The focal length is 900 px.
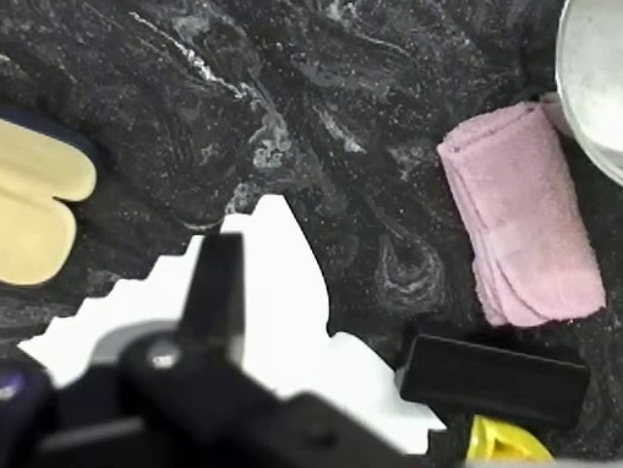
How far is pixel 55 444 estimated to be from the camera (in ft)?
0.359

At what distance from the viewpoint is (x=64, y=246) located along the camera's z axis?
1.880 ft

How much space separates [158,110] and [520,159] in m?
0.235

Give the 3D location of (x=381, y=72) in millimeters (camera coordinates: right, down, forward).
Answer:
(45, -105, 577)

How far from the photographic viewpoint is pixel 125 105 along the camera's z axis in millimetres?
574

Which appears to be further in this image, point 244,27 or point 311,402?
point 244,27

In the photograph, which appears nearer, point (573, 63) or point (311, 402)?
point (311, 402)

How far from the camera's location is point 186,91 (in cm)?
57.3

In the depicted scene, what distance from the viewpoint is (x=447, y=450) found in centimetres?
64.8

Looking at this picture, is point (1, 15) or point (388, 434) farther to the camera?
point (388, 434)

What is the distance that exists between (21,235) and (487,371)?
0.318 m

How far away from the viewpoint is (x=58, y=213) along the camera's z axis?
0.581 m

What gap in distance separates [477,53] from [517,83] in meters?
0.034

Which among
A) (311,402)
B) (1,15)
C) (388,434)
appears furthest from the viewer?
(388,434)

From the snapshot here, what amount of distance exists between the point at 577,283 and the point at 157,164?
28.8 centimetres

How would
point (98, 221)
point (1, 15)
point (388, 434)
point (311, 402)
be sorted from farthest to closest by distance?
point (388, 434)
point (98, 221)
point (1, 15)
point (311, 402)

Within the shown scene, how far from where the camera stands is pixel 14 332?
608 millimetres

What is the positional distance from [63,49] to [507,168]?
0.960 feet

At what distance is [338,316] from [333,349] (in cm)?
2.3

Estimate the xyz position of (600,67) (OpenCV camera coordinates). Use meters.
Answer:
(0.189, -0.109, 0.580)

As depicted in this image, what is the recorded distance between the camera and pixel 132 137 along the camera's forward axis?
57.9cm

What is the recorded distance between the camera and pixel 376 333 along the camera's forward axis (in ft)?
2.050

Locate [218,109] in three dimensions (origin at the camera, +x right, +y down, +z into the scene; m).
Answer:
(-0.060, -0.081, 0.578)
